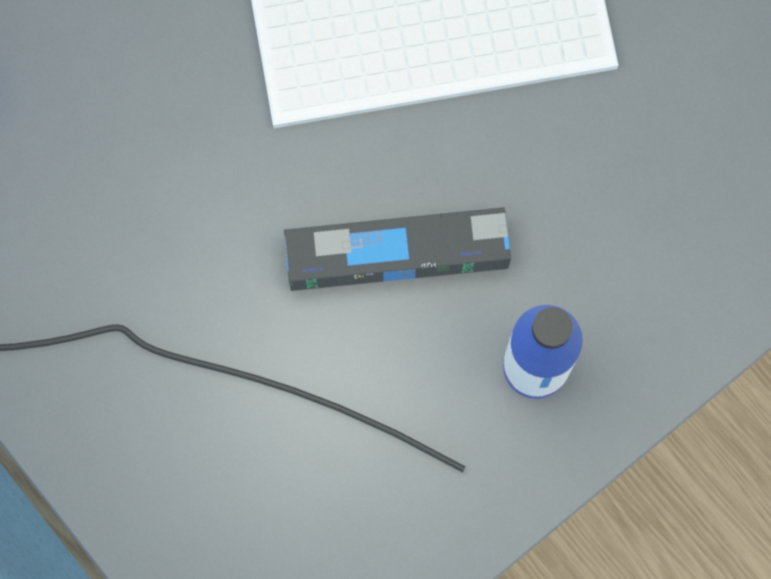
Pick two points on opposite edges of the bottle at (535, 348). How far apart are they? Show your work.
Actual size ≈ 5.3 cm
Edges: (511, 336), (572, 367)
Apparent size = sqrt((572 - 511)^2 + (367 - 336)^2) = 68 px
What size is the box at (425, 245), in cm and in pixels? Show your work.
Actual size ≈ 18.4 cm
Edges: (287, 260), (507, 237)
Apparent size = sqrt((507 - 287)^2 + (260 - 237)^2) = 221 px
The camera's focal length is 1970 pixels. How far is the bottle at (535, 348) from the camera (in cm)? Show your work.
Depth = focal length * actual size / apparent size = 1970 * 5.3 / 68 = 153.5 cm
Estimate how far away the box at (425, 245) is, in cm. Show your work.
Depth = focal length * actual size / apparent size = 1970 * 18.4 / 221 = 164.0 cm
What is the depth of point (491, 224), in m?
1.64
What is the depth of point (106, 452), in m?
1.64
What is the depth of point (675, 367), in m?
1.66
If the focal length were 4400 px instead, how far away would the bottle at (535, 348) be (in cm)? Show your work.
Depth = focal length * actual size / apparent size = 4400 * 5.3 / 68 = 342.9 cm
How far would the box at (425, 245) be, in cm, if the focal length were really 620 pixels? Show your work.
Depth = focal length * actual size / apparent size = 620 * 18.4 / 221 = 51.6 cm
